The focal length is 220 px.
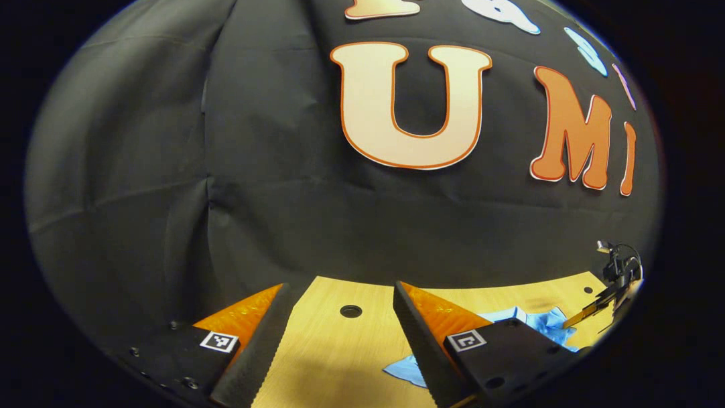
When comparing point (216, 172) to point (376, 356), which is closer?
point (376, 356)

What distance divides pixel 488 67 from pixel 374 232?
20.42 inches

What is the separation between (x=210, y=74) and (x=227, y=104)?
0.377 ft

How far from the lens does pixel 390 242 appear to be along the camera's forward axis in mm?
535

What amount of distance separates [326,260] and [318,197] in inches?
8.47

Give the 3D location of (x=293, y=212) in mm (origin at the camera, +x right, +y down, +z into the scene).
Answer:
(-172, 26, 519)

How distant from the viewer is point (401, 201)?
48.3cm

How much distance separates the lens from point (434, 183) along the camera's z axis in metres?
0.45

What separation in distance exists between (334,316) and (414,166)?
1.445 feet

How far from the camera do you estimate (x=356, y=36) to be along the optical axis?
1.114ft

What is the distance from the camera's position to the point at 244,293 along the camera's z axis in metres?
0.50

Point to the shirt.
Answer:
(534, 321)

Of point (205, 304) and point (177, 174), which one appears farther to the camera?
point (205, 304)

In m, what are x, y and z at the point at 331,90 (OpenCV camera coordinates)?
(-0.068, -0.301, 0.435)

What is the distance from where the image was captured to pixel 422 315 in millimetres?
101

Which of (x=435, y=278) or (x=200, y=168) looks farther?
(x=435, y=278)

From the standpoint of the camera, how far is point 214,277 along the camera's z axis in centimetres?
44.2

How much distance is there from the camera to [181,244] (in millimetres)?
347
